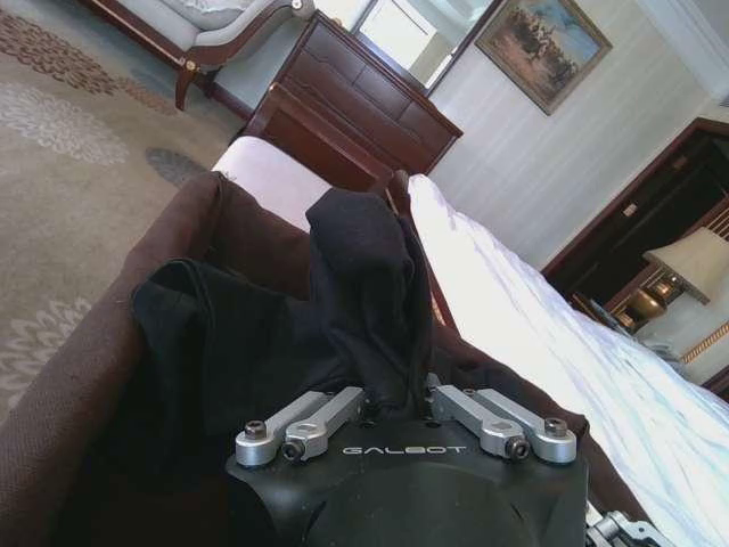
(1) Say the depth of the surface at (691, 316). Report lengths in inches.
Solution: 105.3 in
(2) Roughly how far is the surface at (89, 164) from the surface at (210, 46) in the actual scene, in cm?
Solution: 120.3 cm
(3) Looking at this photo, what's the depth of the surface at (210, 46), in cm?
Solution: 229.5 cm
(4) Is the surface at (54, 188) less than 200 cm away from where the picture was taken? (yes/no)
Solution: yes
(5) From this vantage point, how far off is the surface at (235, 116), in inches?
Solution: 119.0 in
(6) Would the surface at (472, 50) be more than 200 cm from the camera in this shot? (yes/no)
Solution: yes
